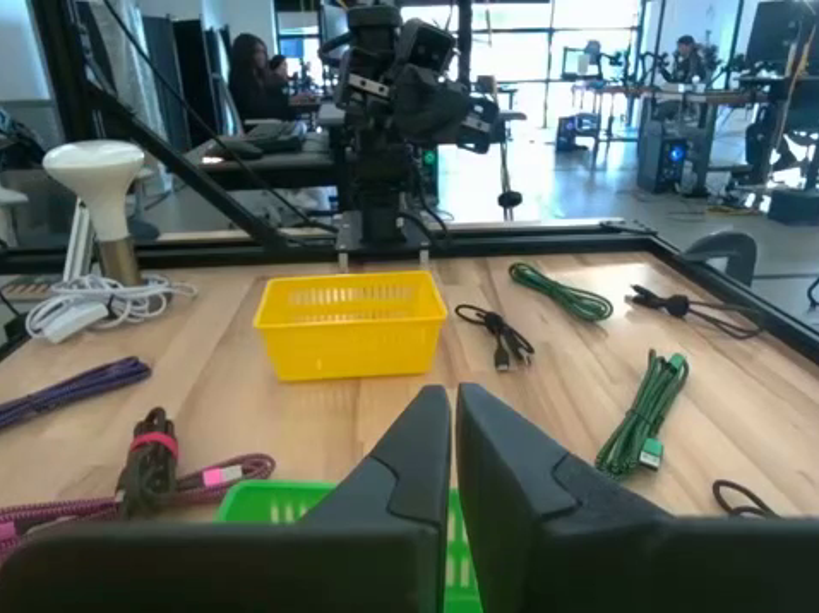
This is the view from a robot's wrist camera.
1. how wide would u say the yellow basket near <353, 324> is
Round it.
14 centimeters
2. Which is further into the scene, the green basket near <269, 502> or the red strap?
The red strap
